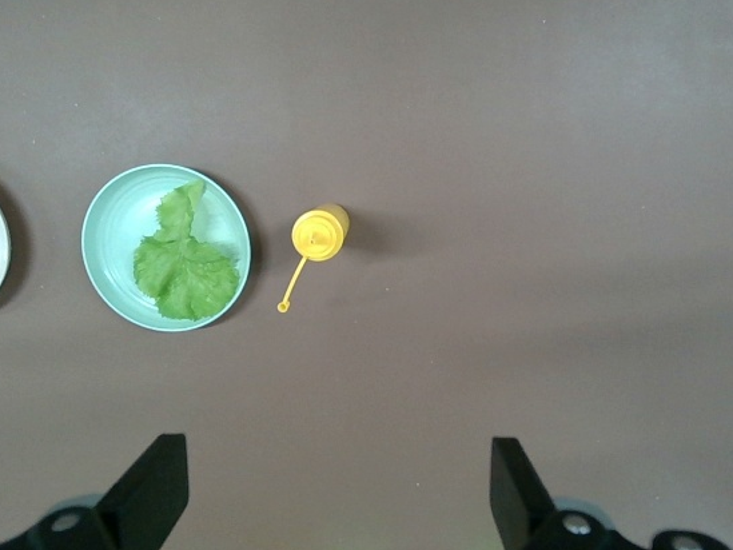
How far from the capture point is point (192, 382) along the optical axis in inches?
26.26

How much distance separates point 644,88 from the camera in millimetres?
576

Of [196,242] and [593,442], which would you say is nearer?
[196,242]

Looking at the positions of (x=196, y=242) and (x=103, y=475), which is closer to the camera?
(x=196, y=242)

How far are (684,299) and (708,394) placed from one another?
132 mm

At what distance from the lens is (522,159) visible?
597 millimetres

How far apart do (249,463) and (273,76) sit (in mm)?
489

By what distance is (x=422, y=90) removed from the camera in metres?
0.585

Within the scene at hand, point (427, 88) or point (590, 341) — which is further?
point (590, 341)

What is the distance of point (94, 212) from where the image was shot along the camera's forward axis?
1.983 feet

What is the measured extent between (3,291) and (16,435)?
195 mm

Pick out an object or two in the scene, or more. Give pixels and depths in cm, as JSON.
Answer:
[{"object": "mint-green plate", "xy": [102, 226], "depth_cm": 61.6}, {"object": "green lettuce leaf", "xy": [186, 266], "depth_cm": 61.9}, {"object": "yellow squeeze bottle", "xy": [319, 232], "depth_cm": 47.2}]

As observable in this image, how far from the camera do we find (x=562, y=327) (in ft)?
2.087

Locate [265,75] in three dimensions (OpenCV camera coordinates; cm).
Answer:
(-11.6, -22.9, 58.8)

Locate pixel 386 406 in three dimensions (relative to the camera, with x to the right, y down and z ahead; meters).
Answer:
(0.026, 0.168, 0.665)

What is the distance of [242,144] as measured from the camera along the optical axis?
0.605 metres

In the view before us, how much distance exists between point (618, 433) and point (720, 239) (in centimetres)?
27.2

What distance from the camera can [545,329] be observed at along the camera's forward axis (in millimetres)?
637
